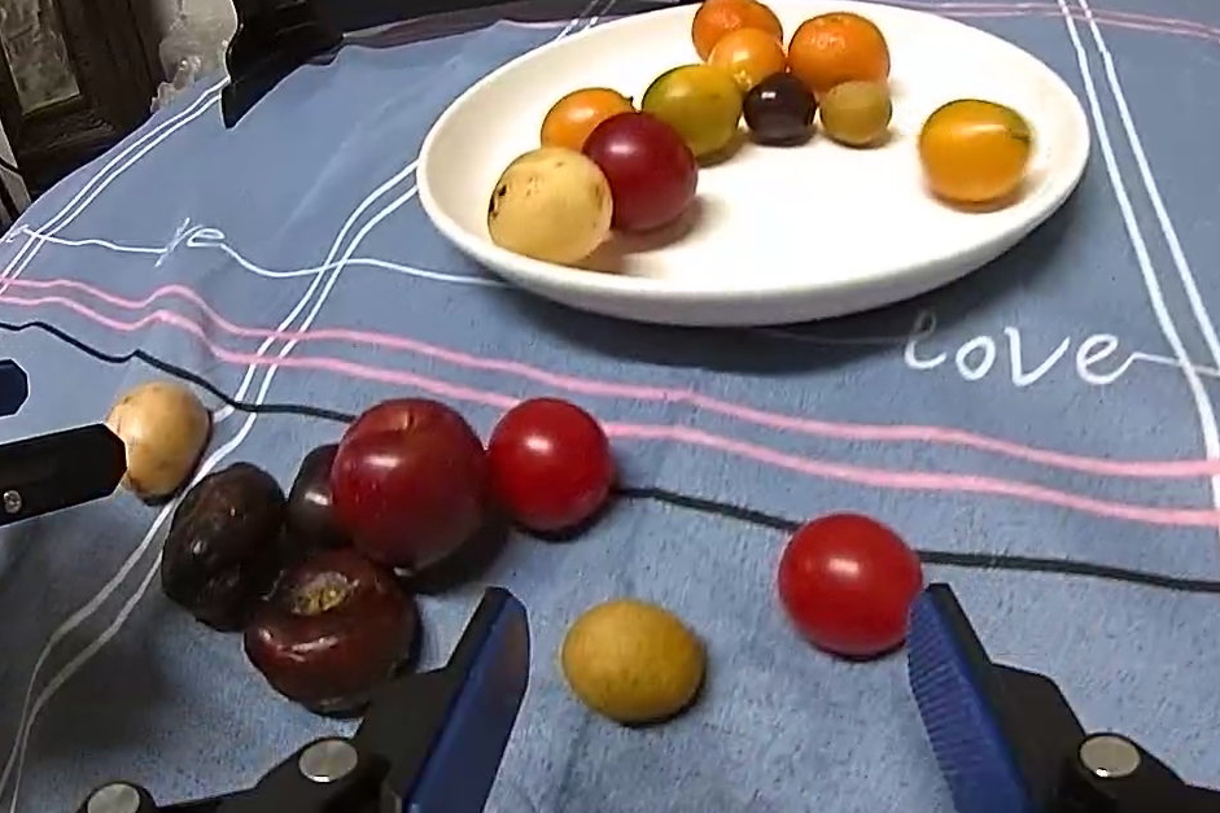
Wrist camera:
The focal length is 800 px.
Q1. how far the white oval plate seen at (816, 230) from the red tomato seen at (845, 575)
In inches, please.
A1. Roughly 5.8 in.

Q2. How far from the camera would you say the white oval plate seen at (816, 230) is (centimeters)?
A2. I'd say 26.8 cm.

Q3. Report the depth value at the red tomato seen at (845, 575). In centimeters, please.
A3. 15.3 cm.

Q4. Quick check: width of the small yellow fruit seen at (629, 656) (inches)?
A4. Somewhere near 1.1 in.

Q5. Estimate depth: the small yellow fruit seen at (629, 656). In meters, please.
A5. Roughly 0.147 m from the viewpoint.

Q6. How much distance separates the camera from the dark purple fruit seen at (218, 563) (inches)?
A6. I'd say 6.4 in.

